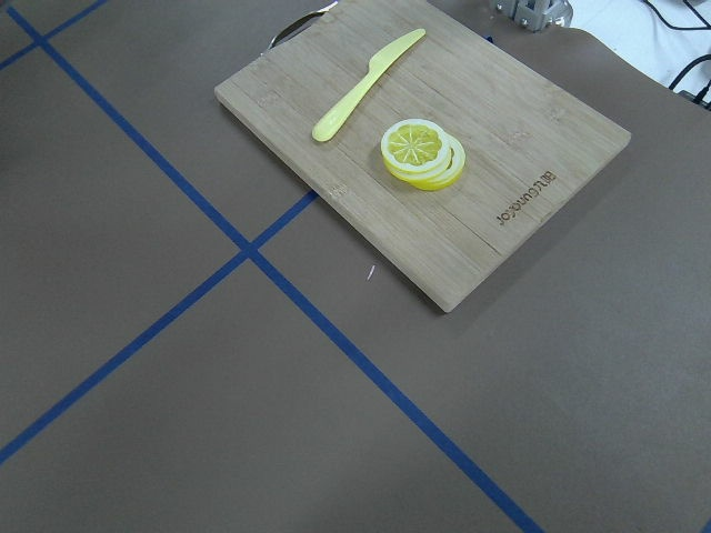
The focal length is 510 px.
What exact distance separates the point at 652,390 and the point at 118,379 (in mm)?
414

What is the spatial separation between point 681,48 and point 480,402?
1.833 feet

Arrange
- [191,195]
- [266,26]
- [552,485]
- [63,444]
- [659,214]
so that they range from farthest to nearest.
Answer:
[266,26]
[191,195]
[659,214]
[63,444]
[552,485]

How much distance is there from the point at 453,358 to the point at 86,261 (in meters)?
0.34

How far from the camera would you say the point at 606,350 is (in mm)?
395

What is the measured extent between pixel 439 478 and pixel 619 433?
0.13 m

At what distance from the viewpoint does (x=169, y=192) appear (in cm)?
49.2

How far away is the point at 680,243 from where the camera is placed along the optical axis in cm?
42.6

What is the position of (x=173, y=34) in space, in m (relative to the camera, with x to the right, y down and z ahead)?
(-0.209, -0.263, 0.587)

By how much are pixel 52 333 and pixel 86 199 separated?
0.14 metres

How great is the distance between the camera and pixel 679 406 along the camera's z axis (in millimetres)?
373

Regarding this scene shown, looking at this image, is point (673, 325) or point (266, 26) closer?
point (673, 325)

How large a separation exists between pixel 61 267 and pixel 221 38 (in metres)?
0.30

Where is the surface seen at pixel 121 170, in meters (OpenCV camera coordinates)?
(-0.233, -0.094, 0.509)

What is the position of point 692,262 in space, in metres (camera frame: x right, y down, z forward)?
(0.274, -0.002, 0.419)

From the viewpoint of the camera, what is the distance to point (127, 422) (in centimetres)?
40.1

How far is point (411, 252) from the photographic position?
1.402ft

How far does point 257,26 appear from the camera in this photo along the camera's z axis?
1.909ft

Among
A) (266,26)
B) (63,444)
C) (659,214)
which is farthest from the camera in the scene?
(266,26)

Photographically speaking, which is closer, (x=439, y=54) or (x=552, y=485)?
(x=552, y=485)

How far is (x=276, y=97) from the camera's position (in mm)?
513

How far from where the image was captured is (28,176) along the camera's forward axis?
515 millimetres
